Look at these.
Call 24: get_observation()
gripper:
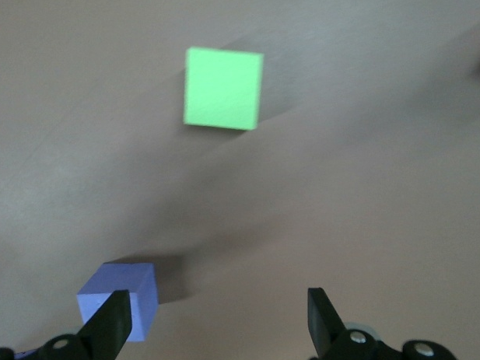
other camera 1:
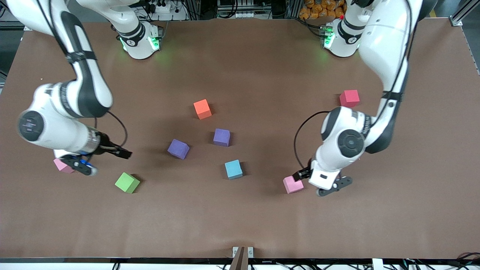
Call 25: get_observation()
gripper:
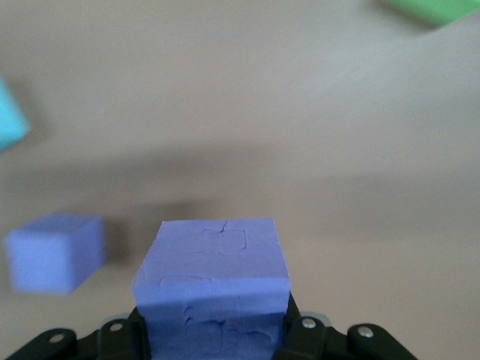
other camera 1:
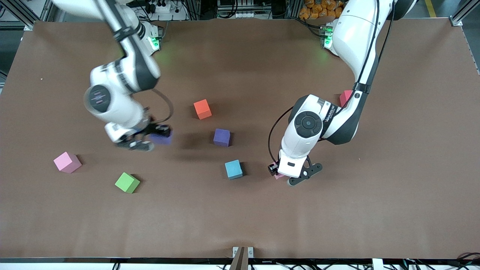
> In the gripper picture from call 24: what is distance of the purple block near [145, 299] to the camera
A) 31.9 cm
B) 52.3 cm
A
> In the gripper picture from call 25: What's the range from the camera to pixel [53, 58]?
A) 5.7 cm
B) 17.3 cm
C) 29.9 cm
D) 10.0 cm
C
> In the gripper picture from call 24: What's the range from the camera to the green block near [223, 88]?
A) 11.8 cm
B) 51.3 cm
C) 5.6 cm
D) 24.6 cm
D
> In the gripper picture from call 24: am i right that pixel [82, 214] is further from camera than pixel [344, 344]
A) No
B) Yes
B
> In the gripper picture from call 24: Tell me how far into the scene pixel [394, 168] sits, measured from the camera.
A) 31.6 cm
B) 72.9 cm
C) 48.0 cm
A
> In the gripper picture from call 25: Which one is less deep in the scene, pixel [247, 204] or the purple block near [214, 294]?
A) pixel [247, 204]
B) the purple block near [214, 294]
B
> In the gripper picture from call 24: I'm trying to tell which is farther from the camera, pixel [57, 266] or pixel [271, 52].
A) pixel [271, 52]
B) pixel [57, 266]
B
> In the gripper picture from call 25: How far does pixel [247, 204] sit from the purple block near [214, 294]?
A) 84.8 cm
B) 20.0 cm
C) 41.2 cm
B
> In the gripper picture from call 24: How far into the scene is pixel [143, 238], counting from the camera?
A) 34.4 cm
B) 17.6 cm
A
